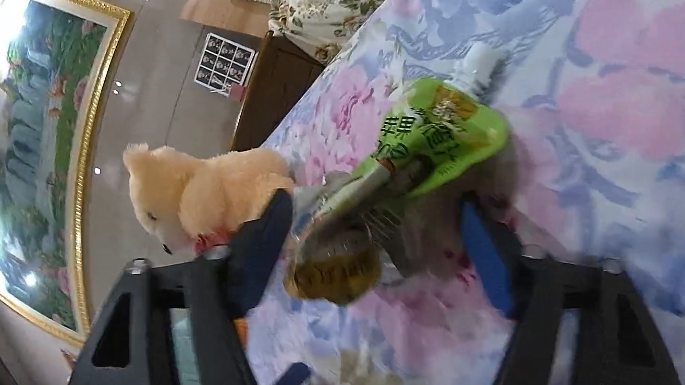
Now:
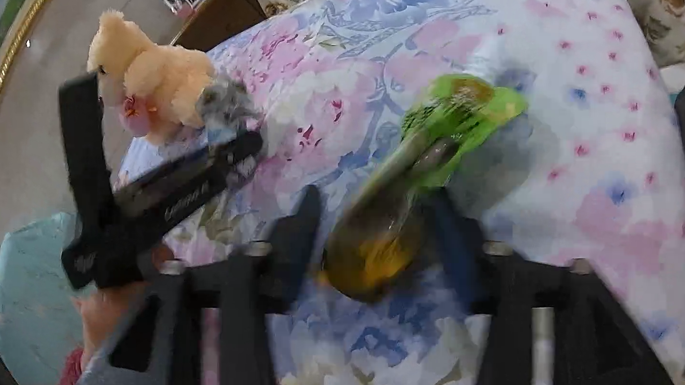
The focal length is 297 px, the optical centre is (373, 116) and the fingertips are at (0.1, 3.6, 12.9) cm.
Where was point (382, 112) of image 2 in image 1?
[593, 206]
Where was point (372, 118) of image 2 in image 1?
[580, 221]
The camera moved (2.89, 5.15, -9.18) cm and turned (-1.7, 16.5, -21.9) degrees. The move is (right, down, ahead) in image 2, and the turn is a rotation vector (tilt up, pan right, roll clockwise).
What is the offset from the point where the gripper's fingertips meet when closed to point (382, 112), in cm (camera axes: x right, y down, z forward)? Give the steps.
Same point in image 1: (593, 206)
Lens distortion: too large to triangulate
Estimated depth ≈ 18.5 cm
Right of the camera = (x − centre x) × depth / focal length = (382 − 373) × 18.5 / 297 = 0.6 cm
Down from the camera = (y − centre y) × depth / focal length = (112 − 116) × 18.5 / 297 = -0.2 cm
Offset = (right, down, depth) − fingertips = (0.6, -0.2, 18.5) − (0.1, 3.6, 12.9) = (0.5, -3.8, 5.6) cm
Is that point where the fingertips would close? no
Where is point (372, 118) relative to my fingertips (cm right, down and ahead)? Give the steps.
Same point in image 1: (580, 221)
Lens distortion: too large to triangulate
Estimated depth ≈ 18.6 cm
Right of the camera = (x − centre x) × depth / focal length = (372 − 373) × 18.6 / 297 = -0.1 cm
Down from the camera = (y − centre y) × depth / focal length = (118 − 116) × 18.6 / 297 = 0.1 cm
Offset = (right, down, depth) − fingertips = (-0.1, 0.1, 18.6) − (0.1, 3.6, 12.9) = (-0.2, -3.5, 5.7) cm
Is that point where the fingertips would close? no
